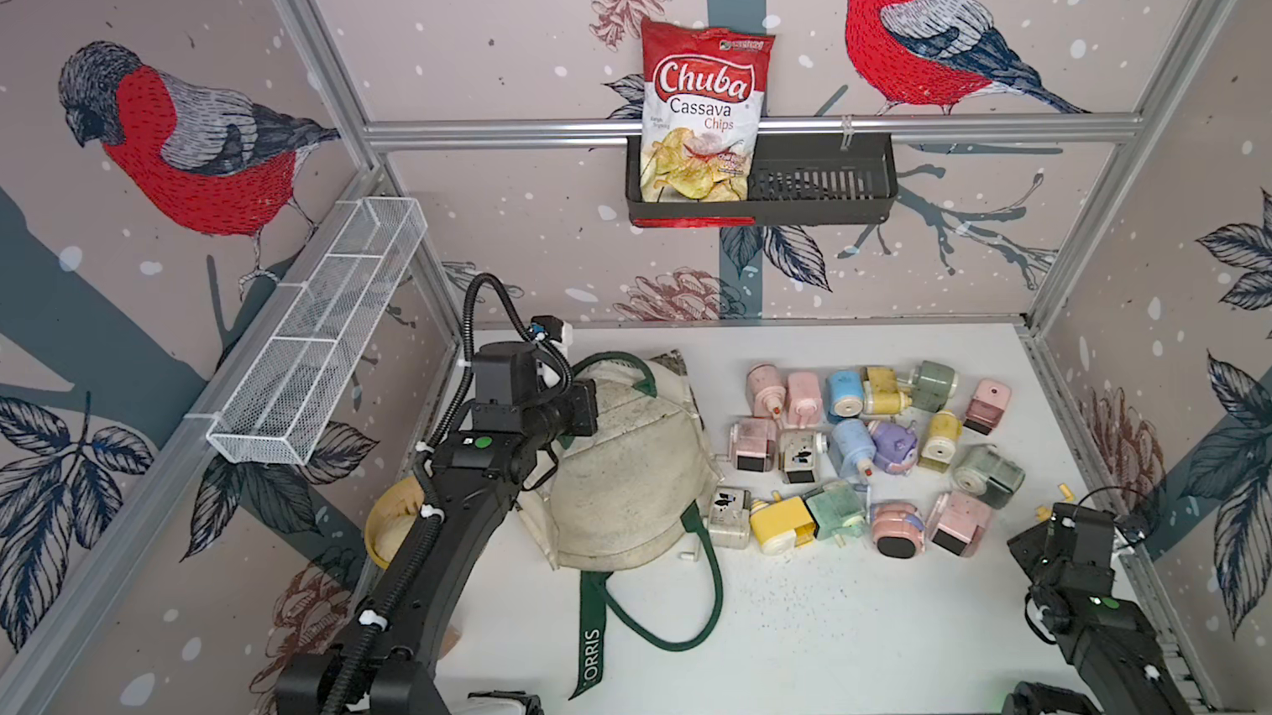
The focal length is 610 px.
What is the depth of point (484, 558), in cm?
93.2
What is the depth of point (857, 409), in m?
1.03
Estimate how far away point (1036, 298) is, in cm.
122.9
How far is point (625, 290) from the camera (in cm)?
122.6
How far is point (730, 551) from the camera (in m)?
0.92
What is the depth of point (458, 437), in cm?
58.9
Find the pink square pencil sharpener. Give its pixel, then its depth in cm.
(986, 404), 103.1 cm
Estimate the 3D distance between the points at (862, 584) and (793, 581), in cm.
10.4
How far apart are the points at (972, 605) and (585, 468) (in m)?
0.64
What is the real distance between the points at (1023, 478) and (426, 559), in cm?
85.0
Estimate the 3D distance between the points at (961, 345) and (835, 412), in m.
0.37
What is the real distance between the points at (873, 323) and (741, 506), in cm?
53.9
